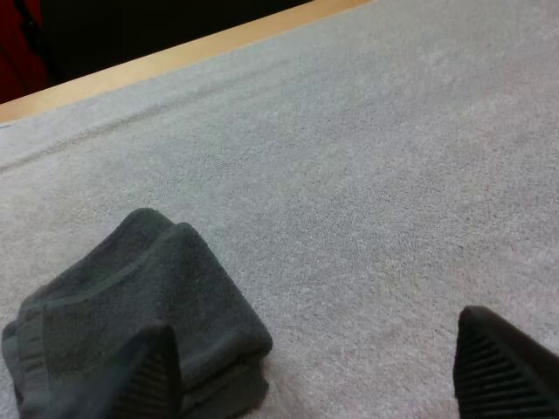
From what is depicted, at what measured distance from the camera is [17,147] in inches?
20.53

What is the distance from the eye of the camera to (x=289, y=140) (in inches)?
18.11

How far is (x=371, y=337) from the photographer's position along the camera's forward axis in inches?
12.18

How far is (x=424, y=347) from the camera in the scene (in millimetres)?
300

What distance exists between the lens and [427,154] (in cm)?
41.8

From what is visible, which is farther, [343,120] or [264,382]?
[343,120]

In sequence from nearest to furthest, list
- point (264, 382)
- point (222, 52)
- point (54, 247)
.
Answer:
point (264, 382)
point (54, 247)
point (222, 52)

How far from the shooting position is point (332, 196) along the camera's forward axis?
15.78 inches

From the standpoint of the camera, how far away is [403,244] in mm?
356

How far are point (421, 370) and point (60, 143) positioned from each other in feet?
1.294

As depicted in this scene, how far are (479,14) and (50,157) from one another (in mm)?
444

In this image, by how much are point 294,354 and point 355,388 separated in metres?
0.040

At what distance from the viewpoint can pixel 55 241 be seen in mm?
416

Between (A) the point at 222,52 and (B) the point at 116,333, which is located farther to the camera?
(A) the point at 222,52

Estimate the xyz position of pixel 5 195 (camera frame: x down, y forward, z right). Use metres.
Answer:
(-0.021, 0.472, -0.251)

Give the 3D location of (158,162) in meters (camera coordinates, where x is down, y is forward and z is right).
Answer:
(-0.049, 0.463, -0.115)

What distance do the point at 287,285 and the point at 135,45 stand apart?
2.760 ft

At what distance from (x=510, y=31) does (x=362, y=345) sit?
0.366m

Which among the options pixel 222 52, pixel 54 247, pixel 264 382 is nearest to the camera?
pixel 264 382

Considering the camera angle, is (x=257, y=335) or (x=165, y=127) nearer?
(x=257, y=335)

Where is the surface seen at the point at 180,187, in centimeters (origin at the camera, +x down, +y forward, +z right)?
(-2.6, 43.5, -9.0)

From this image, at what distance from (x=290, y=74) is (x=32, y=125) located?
266 millimetres

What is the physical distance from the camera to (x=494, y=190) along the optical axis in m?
0.378
